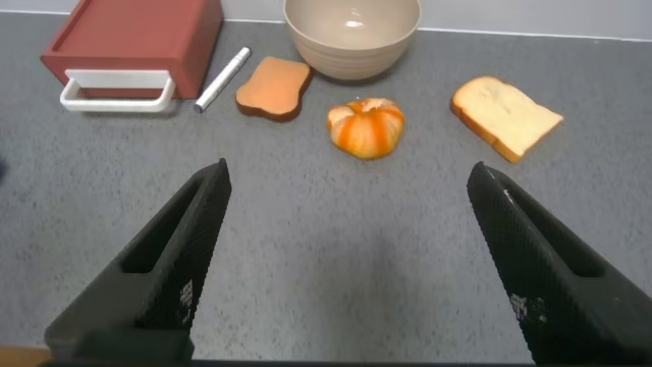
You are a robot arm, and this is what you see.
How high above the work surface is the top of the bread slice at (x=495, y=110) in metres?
0.019 meters
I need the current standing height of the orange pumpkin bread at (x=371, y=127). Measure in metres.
0.045 meters
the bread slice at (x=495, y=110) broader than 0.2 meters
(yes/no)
No
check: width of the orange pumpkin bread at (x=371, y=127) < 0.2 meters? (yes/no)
Yes
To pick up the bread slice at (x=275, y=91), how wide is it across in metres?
0.087 meters
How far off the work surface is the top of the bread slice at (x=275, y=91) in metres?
0.024 meters
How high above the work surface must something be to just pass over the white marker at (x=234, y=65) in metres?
0.015 meters
